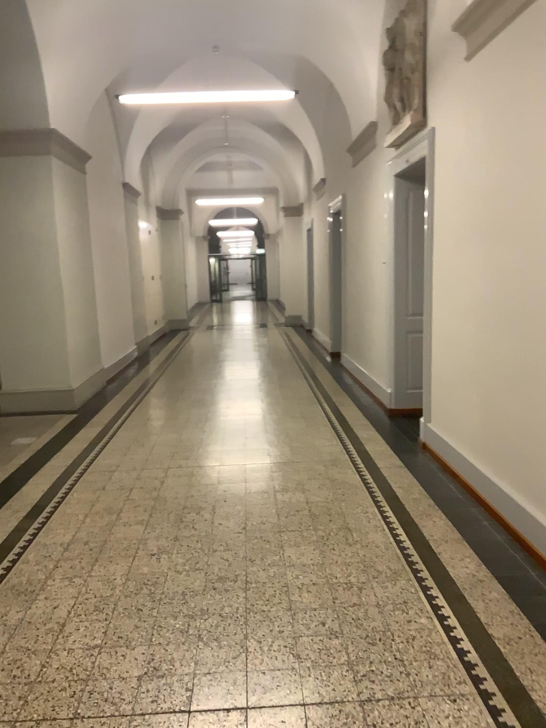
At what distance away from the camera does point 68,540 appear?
3.44m

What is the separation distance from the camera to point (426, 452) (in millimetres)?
4781

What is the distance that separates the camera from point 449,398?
14.7 ft

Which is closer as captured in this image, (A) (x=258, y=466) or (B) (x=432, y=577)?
(B) (x=432, y=577)

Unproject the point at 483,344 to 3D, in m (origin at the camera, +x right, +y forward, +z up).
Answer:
(1.32, 3.78, 0.07)

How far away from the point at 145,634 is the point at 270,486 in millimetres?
1740

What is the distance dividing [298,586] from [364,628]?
436mm

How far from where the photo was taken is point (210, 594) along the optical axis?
2.83 metres

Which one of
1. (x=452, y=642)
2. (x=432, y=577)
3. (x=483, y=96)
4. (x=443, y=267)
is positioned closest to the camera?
(x=452, y=642)

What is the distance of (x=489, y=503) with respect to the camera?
3.71 meters

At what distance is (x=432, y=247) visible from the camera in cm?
440

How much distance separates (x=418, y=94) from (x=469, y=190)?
1.29m

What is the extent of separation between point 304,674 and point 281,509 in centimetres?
155

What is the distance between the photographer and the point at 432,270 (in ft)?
14.6

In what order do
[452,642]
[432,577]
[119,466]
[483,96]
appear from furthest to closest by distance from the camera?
[119,466]
[483,96]
[432,577]
[452,642]

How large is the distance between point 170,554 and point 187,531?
11.1 inches

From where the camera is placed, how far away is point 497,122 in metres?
3.40

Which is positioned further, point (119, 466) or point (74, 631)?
point (119, 466)

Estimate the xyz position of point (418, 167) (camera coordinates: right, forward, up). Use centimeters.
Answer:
(115, 475, 147)

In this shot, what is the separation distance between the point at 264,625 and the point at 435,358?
8.71 ft

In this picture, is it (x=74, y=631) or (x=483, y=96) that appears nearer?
(x=74, y=631)

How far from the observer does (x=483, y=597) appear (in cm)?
276

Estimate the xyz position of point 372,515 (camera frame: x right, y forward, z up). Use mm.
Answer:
(610, 3678, -962)
